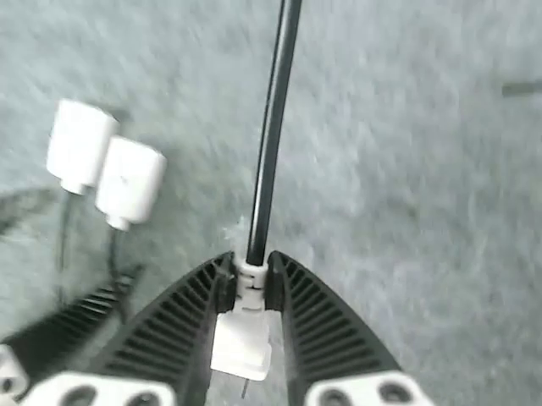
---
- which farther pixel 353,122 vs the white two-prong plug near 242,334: pixel 353,122
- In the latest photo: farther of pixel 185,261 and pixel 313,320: pixel 185,261
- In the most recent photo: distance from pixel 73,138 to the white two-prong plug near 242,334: 201 millimetres
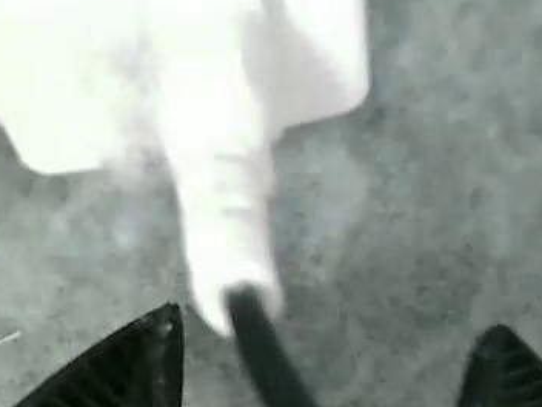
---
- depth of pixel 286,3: 97 millimetres
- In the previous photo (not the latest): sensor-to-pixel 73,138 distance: 257 millimetres
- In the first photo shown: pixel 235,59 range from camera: 265 millimetres
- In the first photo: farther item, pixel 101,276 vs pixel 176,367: pixel 101,276
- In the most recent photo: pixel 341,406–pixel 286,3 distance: 77 millimetres
